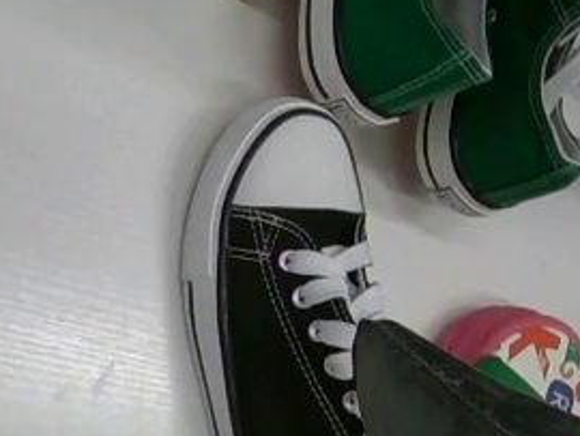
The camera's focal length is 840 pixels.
- What's the distance from my viewpoint to the spot at (462, 153)? Tell me briefly.
- Close to 0.436 m.
- Which object has the greater depth, the spot at (520, 166) or the spot at (84, 342)? Tell me briefly.
- The spot at (520, 166) is the more distant one.
- distance from camera to the spot at (74, 428)? Tell me briefly.
- The depth is 0.343 m.
- Can you measure the spot at (84, 342) to the spot at (74, 428)? Tell me briefly.
- 0.036 m
- Compute the depth of the spot at (424, 61) in camera coordinates. Tell me briefly.
- It's 0.381 m away.
- What's the depth of the spot at (443, 162) in this frame? Tell me briefly.
- Close to 0.442 m.
- Tell me how far into the scene the spot at (106, 155) sits, measured from the camera. Tell me briefly.
- The depth is 0.371 m.
